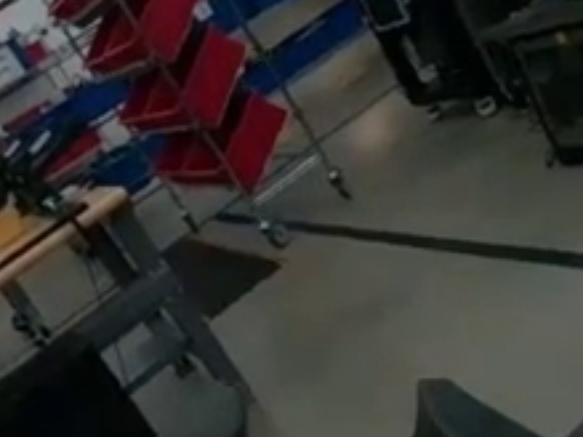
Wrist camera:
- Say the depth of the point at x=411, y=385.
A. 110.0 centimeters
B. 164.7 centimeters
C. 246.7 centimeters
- C
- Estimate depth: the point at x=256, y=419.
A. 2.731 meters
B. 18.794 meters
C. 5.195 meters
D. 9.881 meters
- A
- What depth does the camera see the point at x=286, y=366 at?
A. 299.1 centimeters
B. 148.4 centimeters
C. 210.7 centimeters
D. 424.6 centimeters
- A
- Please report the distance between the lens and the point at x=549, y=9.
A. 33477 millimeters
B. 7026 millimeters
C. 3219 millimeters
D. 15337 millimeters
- C
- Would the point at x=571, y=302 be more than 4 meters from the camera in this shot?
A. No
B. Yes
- A
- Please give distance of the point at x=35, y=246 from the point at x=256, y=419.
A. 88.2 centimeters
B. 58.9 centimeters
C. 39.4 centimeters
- A
